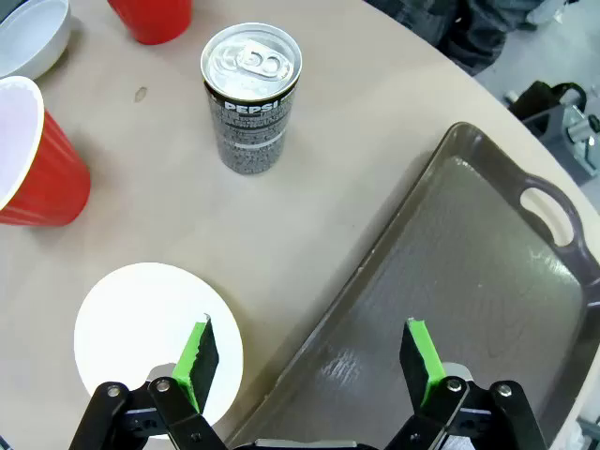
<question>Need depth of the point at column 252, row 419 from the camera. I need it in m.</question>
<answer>0.214 metres</answer>
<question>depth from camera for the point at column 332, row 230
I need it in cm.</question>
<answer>26.2 centimetres</answer>
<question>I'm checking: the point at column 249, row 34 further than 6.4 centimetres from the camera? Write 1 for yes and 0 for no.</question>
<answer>1</answer>
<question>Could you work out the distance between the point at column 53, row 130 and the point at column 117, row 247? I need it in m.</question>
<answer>0.106 metres</answer>
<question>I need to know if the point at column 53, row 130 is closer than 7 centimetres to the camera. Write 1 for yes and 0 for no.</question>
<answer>0</answer>
